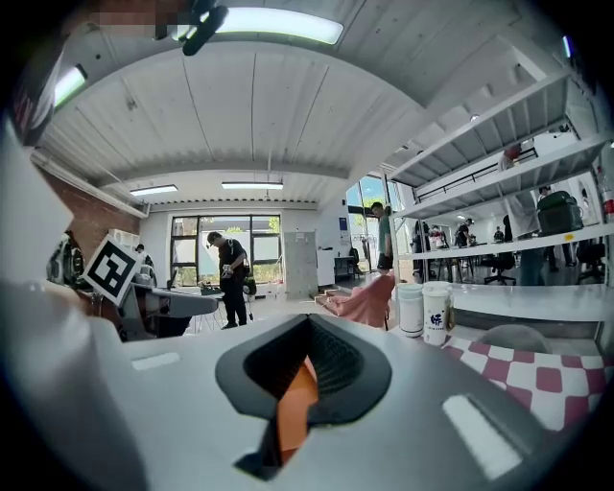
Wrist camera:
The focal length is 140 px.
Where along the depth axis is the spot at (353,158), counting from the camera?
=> around 2.38 m
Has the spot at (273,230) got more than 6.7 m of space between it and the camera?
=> no
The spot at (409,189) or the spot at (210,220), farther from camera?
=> the spot at (409,189)
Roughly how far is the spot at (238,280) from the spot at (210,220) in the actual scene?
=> around 2.97 m
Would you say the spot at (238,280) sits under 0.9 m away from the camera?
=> no
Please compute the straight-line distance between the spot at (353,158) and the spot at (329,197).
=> around 1.30 m
